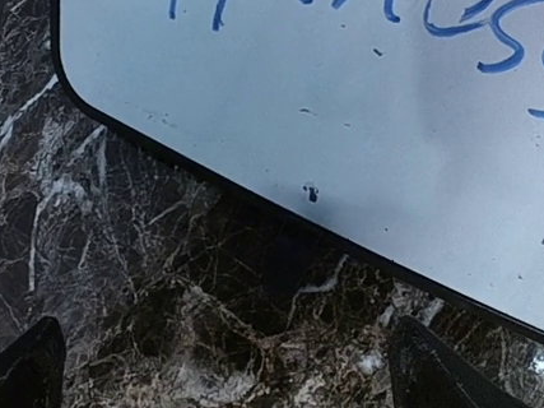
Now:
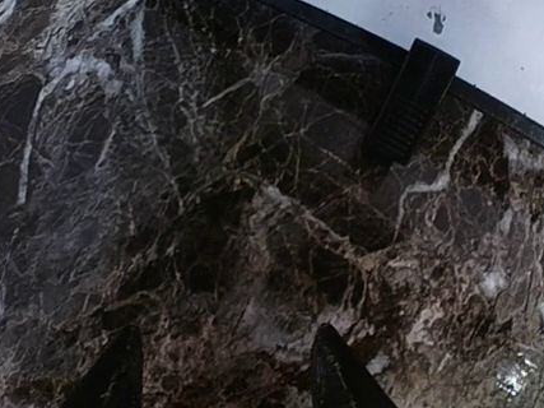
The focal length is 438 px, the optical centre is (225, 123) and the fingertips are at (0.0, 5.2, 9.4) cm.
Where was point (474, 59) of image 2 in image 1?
[343, 221]
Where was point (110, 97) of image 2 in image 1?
[85, 214]
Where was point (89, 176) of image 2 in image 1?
[75, 273]
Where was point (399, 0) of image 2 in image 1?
[281, 176]
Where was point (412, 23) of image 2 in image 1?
[292, 193]
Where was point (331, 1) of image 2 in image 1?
[230, 172]
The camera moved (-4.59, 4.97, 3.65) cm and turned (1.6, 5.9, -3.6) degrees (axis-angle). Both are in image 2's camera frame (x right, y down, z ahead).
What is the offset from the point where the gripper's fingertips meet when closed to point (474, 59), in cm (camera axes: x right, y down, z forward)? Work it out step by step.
Same point in image 1: (343, 221)
Lens distortion: too large to triangulate
Estimated depth ≈ 10.1 cm
Right of the camera ≈ 6.5 cm
Down from the camera ≈ -1.7 cm
From the fingertips = (right, down, depth) - fingertips = (6.5, -1.7, 10.1) - (0.0, 5.2, 9.4) = (6.5, -6.9, 0.7) cm
Between the fingers? no
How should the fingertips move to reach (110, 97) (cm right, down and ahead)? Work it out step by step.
Same point in image 1: (85, 214)
Lens distortion: small
With the camera's turn undone = (85, 214) rotated by (-1.6, -5.9, 3.6) degrees = (26, 220)
Parallax in y = 220 - 97 = 123 px
Pixels from centre = 220 - 123 = 97 px
Depth = (focal length * move down - pixels from centre * move ahead) / parallax = (438 * 4.97 - 97 * 3.65) / 123 = (2176.86 - 354.05) / 123 = 1822.81 / 123 = 14.8 cm
Right of the camera = (x - centre x) * depth / focal length = (110 - 225) * 14.8 / 438 = -3.9 cm
Down from the camera = (y - centre y) * depth / focal length = (97 - 123) * 14.8 / 438 = -0.9 cm
From the fingertips = (right, down, depth) - fingertips = (-3.9, -0.9, 14.8) - (0.0, 5.2, 9.4) = (-3.9, -6.1, 5.4) cm
Between the fingers? no
